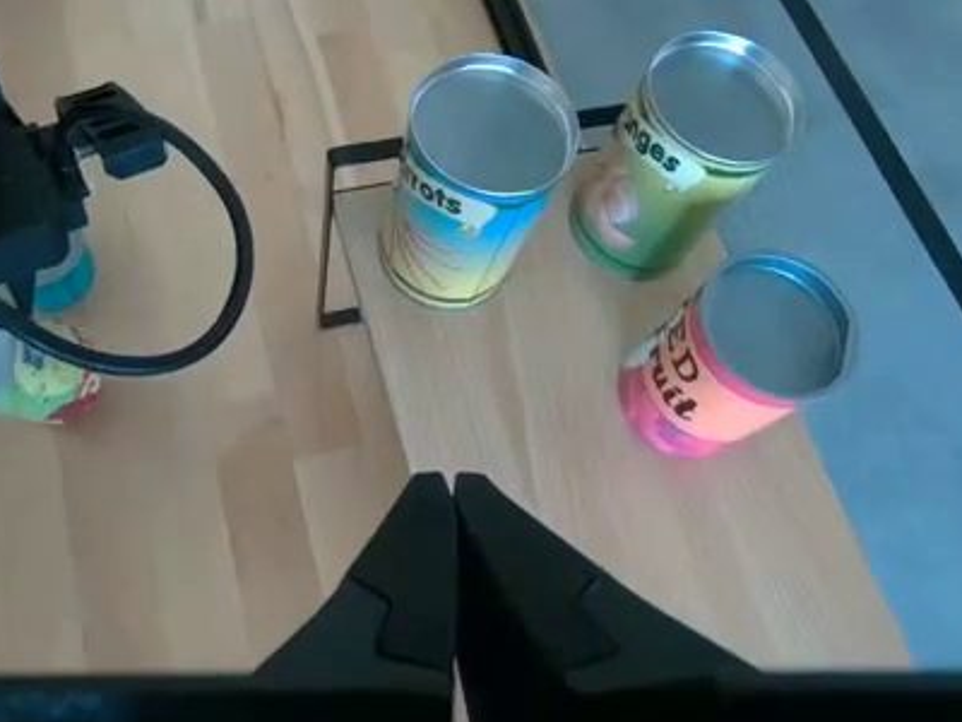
(1) i wonder if the green-labelled can near column 703, row 131 is wider than 0.03 meters
(yes/no)
Solution: Yes
(2) Let's figure out how wide the pink can near column 746, row 354 is. Give it in m. Number only.
Solution: 0.056
(3) Give me the depth of the pink can near column 746, row 354. Give it in m. Number only.
Solution: 0.299
